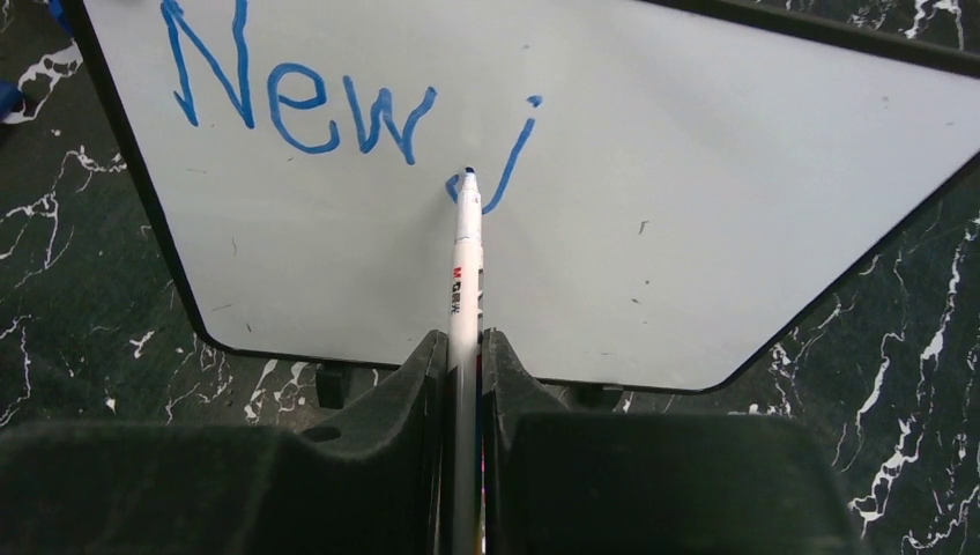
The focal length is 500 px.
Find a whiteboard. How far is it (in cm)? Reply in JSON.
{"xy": [715, 149], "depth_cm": 17.2}
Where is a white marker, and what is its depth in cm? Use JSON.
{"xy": [467, 251], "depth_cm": 15.1}
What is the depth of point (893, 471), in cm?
37.1
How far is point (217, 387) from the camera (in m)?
0.28
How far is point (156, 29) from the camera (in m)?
0.14
